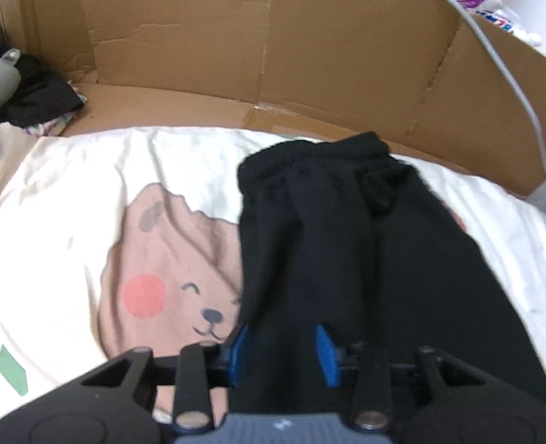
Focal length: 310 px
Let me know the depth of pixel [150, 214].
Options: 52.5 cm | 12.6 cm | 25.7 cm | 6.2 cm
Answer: 25.7 cm
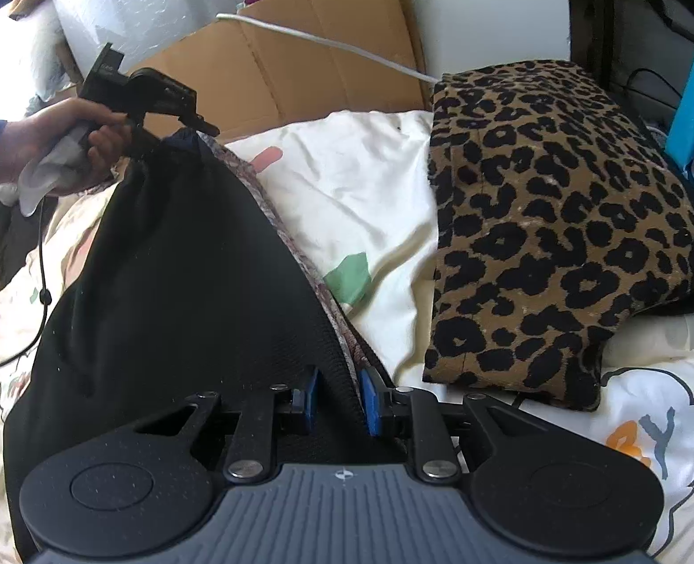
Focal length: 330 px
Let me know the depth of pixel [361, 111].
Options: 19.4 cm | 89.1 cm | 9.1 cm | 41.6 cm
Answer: 41.6 cm
